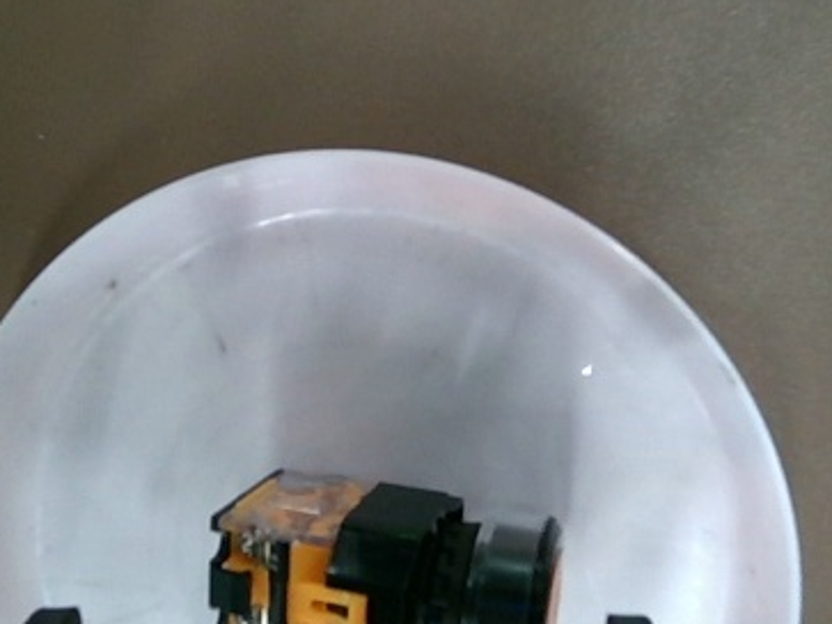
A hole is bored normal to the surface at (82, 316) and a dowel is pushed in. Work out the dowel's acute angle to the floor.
~62 deg
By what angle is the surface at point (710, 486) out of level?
~18 deg
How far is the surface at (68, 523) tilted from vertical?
~86 deg
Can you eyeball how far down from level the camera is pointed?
~79 deg
